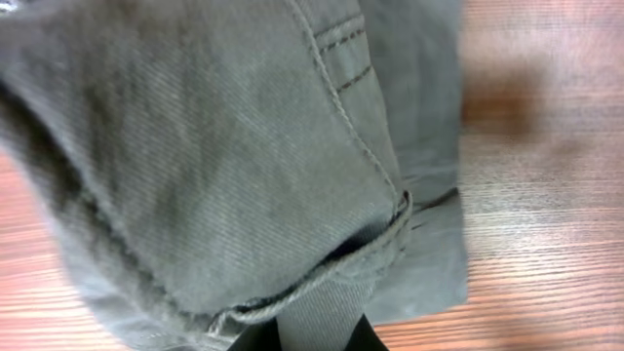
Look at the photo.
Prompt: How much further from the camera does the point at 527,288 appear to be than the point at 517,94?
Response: 6.7 cm

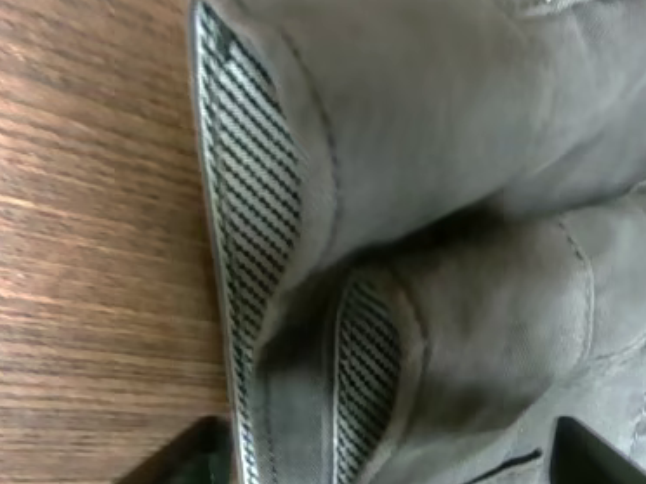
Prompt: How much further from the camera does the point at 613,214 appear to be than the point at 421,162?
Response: 2.6 cm

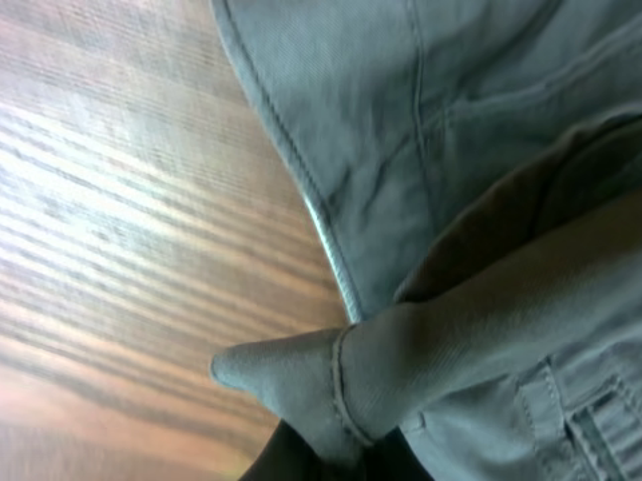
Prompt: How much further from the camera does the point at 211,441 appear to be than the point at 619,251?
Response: 6.5 cm

